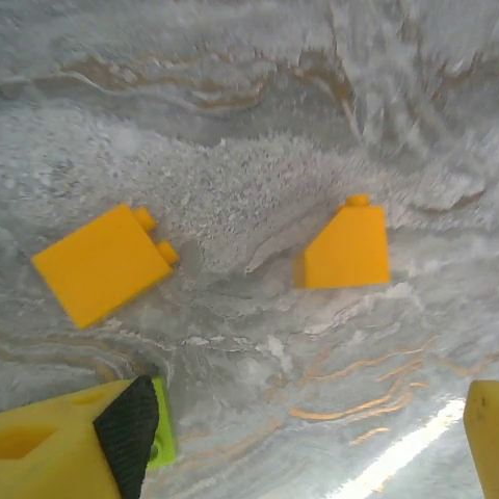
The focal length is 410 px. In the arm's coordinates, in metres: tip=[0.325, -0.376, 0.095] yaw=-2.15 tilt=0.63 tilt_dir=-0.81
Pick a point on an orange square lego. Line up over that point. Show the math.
Orange square lego: at (100, 263)
Where the gripper would land: (275, 364)
Error right in the picture ≈ -0.066 m
Error up in the picture ≈ 0.038 m
Picture right, in the arm's axes = (cos(yaw), sin(yaw)) = (cos(-2.15), sin(-2.15)) = (-0.547, -0.837)
Picture up, in the arm's axes = (-sin(yaw), cos(yaw)) = (0.837, -0.547)
Move = error right × picture right + error up × picture up = -0.066 × (-0.547, -0.837) + 0.038 × (0.837, -0.547) = (0.068, 0.034) m
New position = tip + move = (0.325, -0.376) + (0.068, 0.034) = (0.393, -0.342) m
Length of the move = √(0.068² + 0.034²) = 0.076 m
Lined up before moving (within 0.02 m)? 0.076 ≥ 0.02, so no
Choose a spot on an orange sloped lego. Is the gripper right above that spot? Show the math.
Orange sloped lego: at (345, 246)
Where the gripper would land: (275, 364)
Error right in the picture ≈ 0.022 m
Error up in the picture ≈ 0.044 m
Picture right, in the arm's axes = (cos(yaw), sin(yaw)) = (cos(-2.15), sin(-2.15)) = (-0.547, -0.837)
Picture up, in the arm's axes = (-sin(yaw), cos(yaw)) = (0.837, -0.547)
Move = error right × picture right + error up × picture up = 0.022 × (-0.547, -0.837) + 0.044 × (0.837, -0.547) = (0.025, -0.042) m
New position = tip + move = (0.325, -0.376) + (0.025, -0.042) = (0.350, -0.418) m
Length of the move = √(0.025² + (-0.042)²) = 0.049 m
Lined up (within 0.02 m)? 0.049 ≥ 0.02, so no
